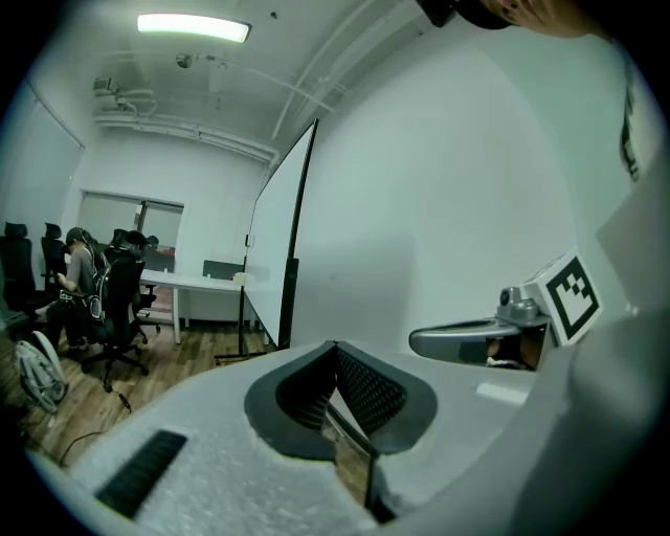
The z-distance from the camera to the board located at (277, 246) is 56.1 centimeters.
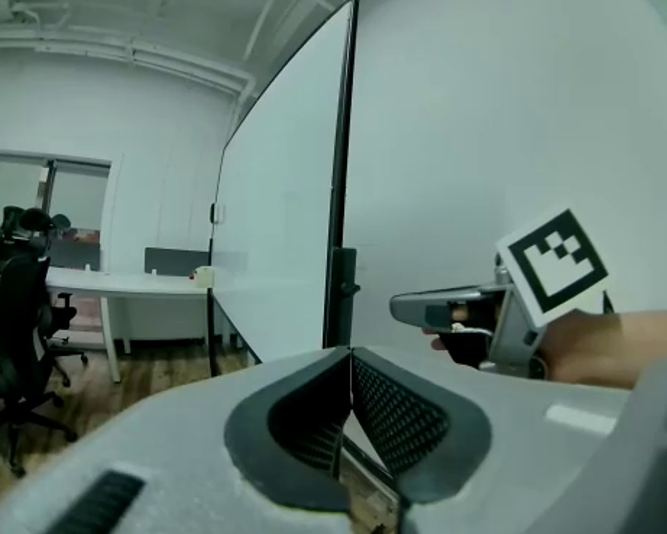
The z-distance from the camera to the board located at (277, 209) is 45.0 centimeters.
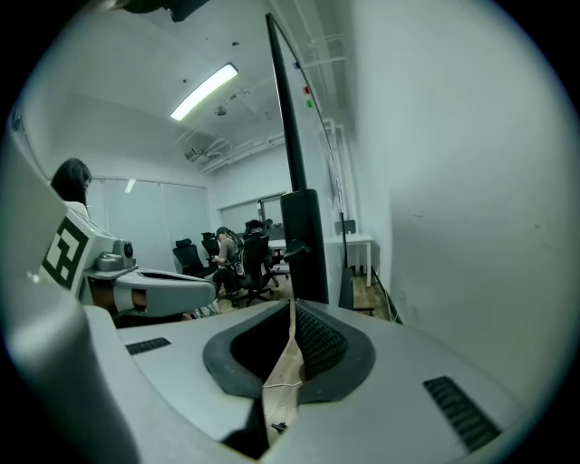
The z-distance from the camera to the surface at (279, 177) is 287.7 centimeters.
